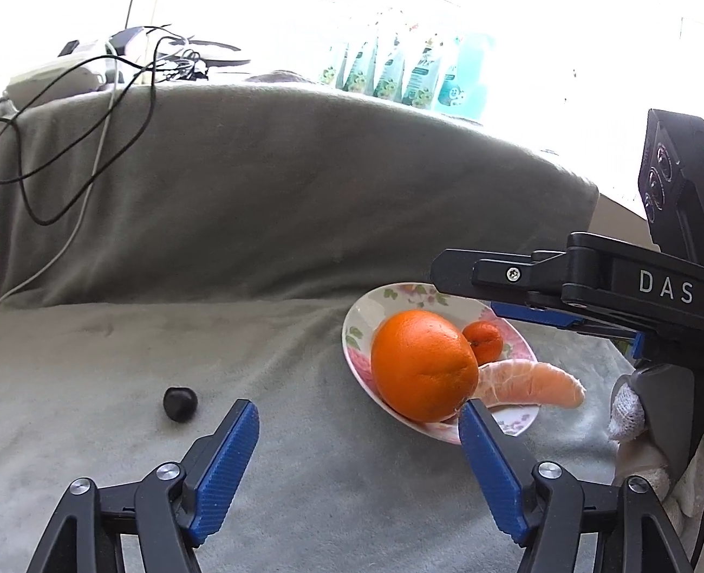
Seen from the camera, the surface at (622,301) lies at a depth of 6.8 centimeters.
The distance between the lens and the surface at (328,532) is 15.2 centimeters.
Seen from the camera, the surface at (522,167) lies at a depth of 33.9 centimeters.
When the surface at (132,422) and the surface at (191,346) are compared by camera distance, the farther is the surface at (191,346).
The surface at (106,390) lies at roughly 18.8 centimeters from the camera.
The range from the camera to the surface at (467,304) is 32.7 centimeters.
Going straight from the surface at (106,390) to the surface at (132,422) covers 3.7 centimeters.
